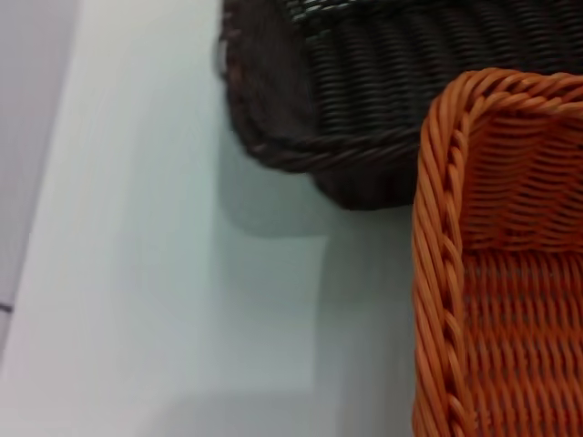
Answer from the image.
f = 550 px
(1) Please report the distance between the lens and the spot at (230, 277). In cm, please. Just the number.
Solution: 35
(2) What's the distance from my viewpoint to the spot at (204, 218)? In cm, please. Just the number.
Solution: 38
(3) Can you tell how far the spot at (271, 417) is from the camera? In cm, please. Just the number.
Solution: 31
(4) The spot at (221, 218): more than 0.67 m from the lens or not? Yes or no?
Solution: No
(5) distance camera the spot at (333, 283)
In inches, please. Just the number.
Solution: 13
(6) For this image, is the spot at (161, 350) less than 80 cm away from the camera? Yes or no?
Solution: Yes
